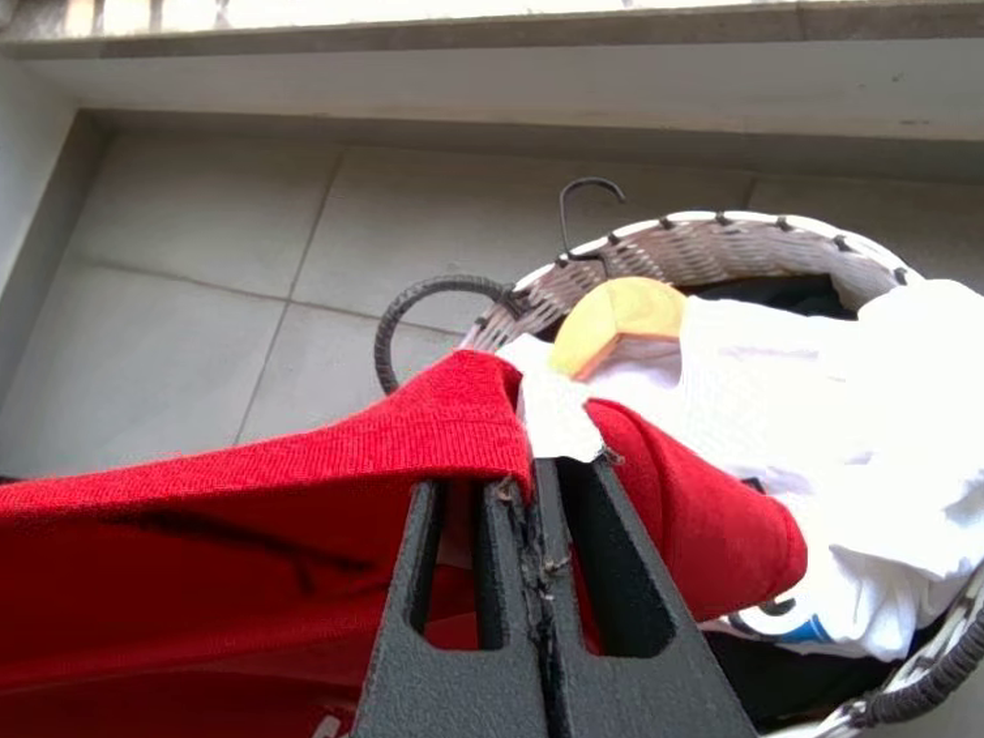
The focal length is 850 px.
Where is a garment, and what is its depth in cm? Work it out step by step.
Pixel: (905, 408)
Edges: (810, 317), (838, 653)
Apparent size = sqrt((838 - 810)**2 + (653 - 317)**2) = 337 px
Physical size ~ 19.9 cm
Depth = focal length * physical size / apparent size = 850 * 19.9 / 337 = 50.2 cm
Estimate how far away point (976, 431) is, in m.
0.436
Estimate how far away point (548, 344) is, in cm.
67.0
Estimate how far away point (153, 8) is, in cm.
112.3
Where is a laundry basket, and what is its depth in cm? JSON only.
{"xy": [696, 248], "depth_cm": 60.5}
